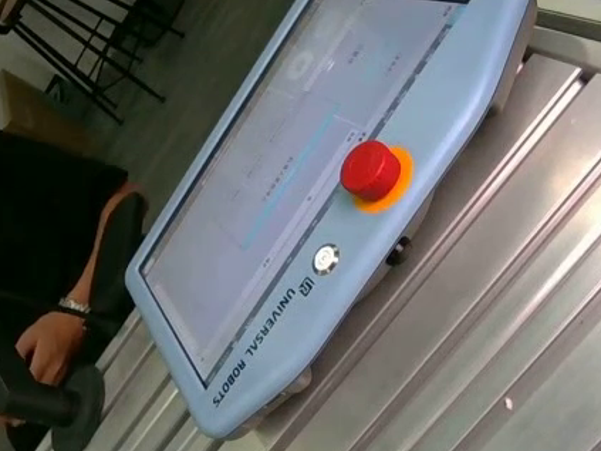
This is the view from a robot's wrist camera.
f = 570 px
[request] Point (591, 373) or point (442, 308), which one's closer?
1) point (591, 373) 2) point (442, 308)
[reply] 1)
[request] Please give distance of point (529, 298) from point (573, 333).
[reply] 1.8 cm
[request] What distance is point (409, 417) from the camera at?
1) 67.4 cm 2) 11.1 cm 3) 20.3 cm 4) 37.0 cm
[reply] 3)
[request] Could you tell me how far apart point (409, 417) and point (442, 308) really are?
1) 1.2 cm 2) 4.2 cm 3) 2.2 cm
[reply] 2)
